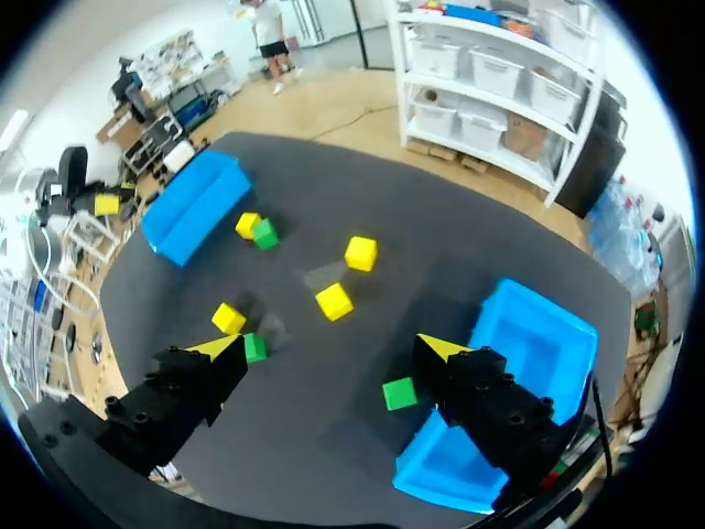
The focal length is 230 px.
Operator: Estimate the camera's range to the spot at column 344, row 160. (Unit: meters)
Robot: Approximately 0.419 meters
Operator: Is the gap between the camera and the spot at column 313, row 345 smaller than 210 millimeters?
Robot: No
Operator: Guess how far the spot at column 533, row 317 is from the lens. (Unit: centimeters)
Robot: Approximately 18.7 centimeters
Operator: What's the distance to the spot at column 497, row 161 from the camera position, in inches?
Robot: Approximately 42.4 inches
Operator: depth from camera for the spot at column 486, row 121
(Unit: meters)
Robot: Approximately 0.940 meters
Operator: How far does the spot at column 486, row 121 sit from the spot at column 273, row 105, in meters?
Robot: Approximately 2.366 meters
